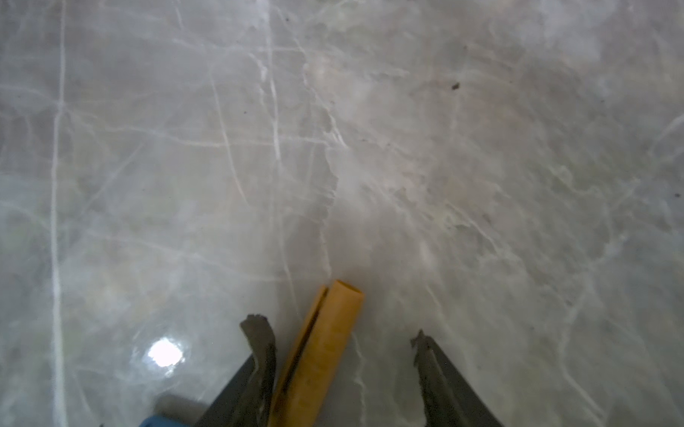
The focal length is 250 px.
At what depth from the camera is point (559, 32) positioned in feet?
0.370

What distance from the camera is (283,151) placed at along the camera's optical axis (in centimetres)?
10.8

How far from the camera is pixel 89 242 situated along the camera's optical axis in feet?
0.345

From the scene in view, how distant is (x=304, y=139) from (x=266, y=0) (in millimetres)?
65

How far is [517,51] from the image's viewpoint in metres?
0.112

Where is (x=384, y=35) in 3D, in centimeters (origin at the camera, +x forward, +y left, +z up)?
(11.3, -1.9, 7.5)

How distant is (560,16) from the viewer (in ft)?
0.373

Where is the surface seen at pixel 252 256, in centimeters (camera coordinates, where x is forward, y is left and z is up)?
(10.4, 3.6, -1.6)

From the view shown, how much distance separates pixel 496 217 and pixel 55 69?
0.655 ft

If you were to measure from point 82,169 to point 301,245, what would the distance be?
0.097 meters

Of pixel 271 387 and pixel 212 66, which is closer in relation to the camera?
pixel 271 387

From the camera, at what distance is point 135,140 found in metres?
0.109

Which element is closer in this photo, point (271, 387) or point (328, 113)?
point (271, 387)

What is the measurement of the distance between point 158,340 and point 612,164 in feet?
0.651

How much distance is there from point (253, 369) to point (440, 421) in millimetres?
58

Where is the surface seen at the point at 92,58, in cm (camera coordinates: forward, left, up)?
(11.3, 11.1, 6.5)

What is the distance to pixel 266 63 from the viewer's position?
0.369 ft

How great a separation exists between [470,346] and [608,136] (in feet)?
0.339

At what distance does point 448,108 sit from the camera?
11.0 cm

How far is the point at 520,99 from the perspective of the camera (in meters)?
0.110

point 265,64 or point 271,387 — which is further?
point 265,64
